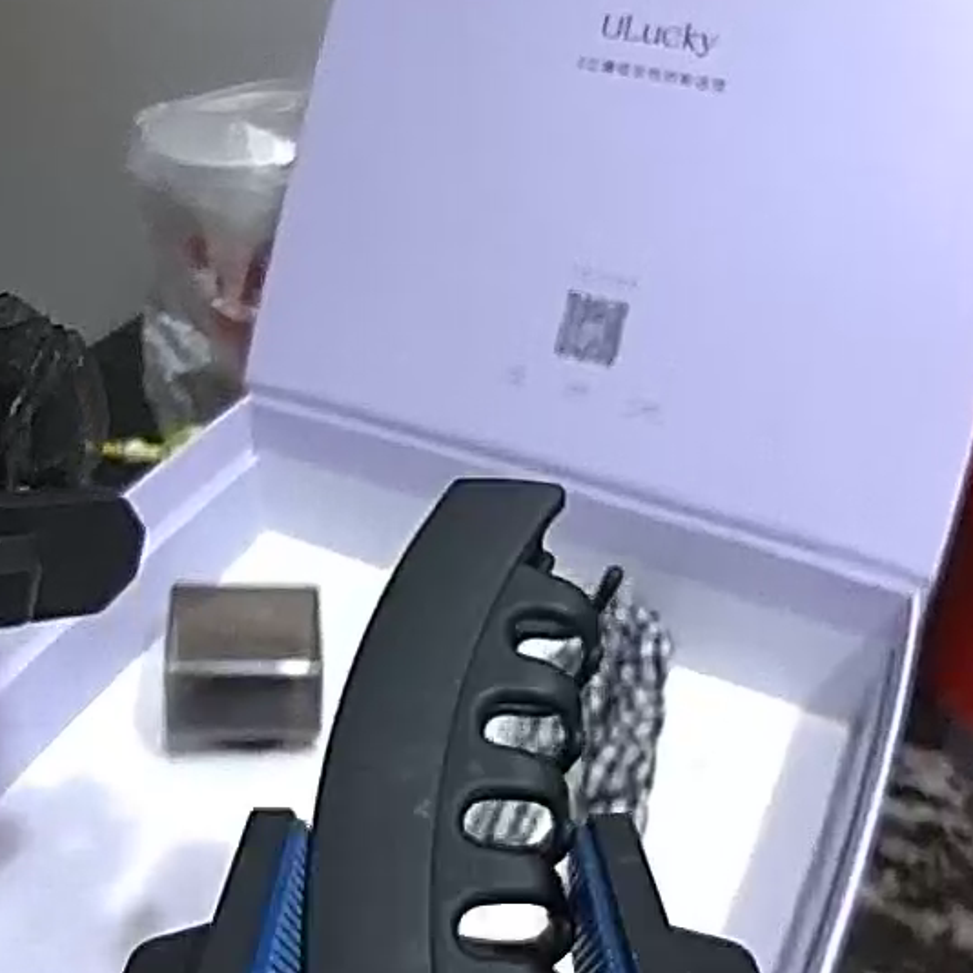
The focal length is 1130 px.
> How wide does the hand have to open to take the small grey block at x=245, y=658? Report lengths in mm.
43 mm
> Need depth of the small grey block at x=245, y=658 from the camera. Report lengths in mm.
300 mm
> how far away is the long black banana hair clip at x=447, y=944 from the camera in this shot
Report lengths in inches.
4.3 in
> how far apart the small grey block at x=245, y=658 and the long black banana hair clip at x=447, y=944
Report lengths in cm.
19.9 cm
